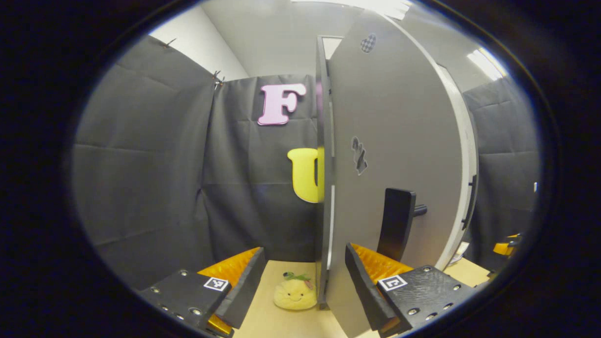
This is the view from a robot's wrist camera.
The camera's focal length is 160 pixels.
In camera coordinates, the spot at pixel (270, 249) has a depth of 33.2 in.
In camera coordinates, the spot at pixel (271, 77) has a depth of 36.5 in.
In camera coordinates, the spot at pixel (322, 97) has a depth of 13.0 in.
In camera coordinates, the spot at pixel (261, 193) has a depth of 33.5 in.
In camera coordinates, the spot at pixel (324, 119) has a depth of 12.9 in.
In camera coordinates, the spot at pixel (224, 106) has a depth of 34.5 in.
